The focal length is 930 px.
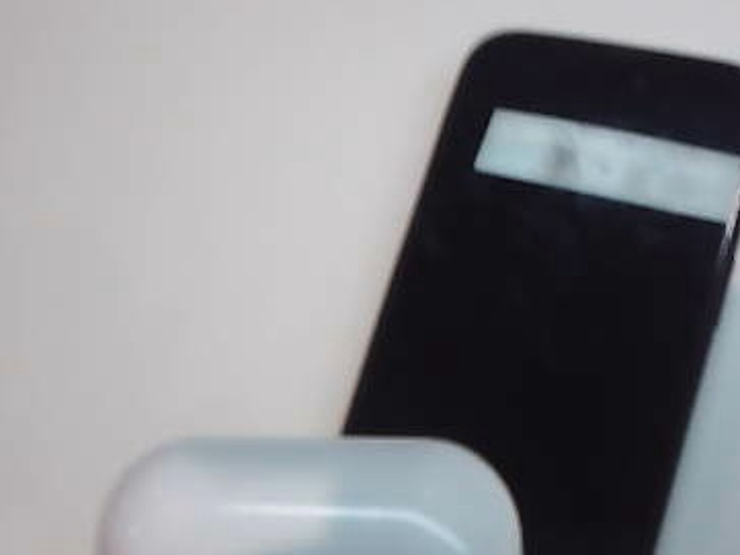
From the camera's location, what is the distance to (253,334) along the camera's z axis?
10.37 inches

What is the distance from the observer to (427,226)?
245 mm

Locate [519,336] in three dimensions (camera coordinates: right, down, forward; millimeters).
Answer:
(37, 15, 229)

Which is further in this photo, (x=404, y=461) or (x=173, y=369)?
(x=173, y=369)

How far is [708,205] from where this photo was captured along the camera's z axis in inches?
8.83

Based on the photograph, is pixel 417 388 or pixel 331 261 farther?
pixel 331 261

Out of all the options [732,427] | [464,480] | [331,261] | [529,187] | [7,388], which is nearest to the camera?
[464,480]

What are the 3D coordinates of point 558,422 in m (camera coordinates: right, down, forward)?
(0.045, 0.035, 0.220)

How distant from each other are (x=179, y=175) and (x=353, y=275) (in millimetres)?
67

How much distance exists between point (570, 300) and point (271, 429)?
0.289ft

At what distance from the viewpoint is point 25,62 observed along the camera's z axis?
1.046 ft

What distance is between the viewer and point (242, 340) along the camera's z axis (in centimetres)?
26.4

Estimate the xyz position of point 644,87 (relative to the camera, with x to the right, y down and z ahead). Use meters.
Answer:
(0.070, -0.048, 0.238)

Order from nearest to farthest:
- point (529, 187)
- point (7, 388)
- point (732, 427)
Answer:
point (732, 427) < point (529, 187) < point (7, 388)

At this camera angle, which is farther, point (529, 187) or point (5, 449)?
point (5, 449)

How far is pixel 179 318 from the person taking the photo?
0.893 ft

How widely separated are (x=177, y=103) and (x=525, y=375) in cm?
14.3

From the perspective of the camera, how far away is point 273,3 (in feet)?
0.969

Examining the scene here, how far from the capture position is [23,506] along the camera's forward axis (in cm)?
26.9

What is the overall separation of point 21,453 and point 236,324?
0.075m

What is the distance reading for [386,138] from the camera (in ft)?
0.884

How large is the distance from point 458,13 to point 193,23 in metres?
0.086
